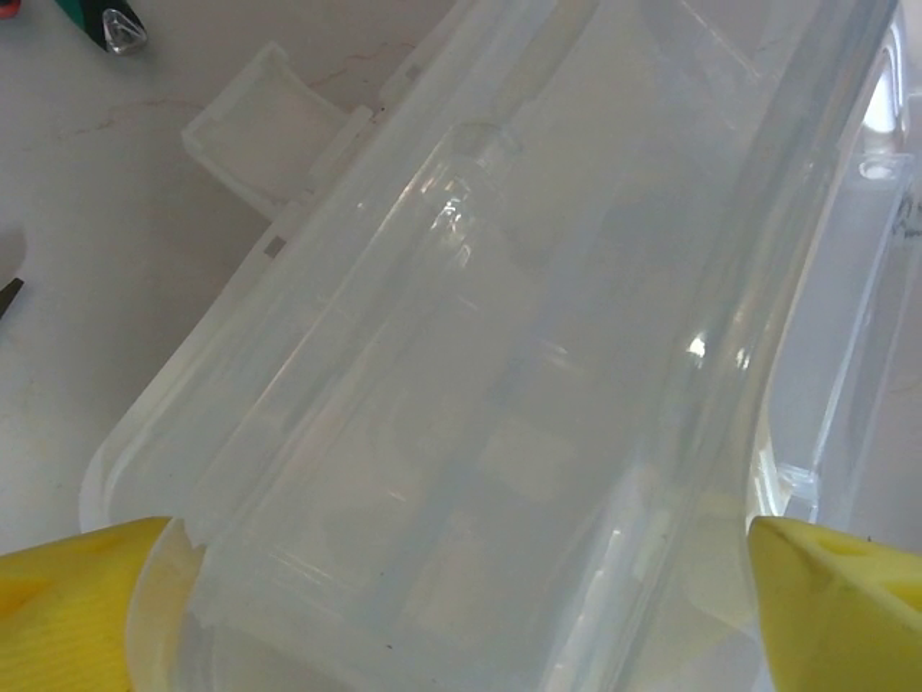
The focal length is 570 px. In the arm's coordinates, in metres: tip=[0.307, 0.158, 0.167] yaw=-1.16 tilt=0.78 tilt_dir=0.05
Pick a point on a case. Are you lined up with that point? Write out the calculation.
Case: pixel (491, 376)
Spot straight below the gripper: (345, 513)
Offset right in the image ≈ 0.065 m
Offset up in the image ≈ 0.061 m
Image right, in the arm's axes = (cos(yaw), sin(yaw)) = (cos(-1.16), sin(-1.16)) = (0.399, -0.917)
Image up, in the arm's axes = (-sin(yaw), cos(yaw)) = (0.917, 0.399)
Move = offset right × image right + offset up × image up = 0.065 × (0.399, -0.917) + 0.061 × (0.917, 0.399) = (0.082, -0.035) m
New position = tip + move = (0.307, 0.158) + (0.082, -0.035) = (0.389, 0.123) m
Distance to move = √(0.082² + (-0.035)²) = 0.089 m
Lined up (within 0.02 m)? 0.089 ≥ 0.02, so no
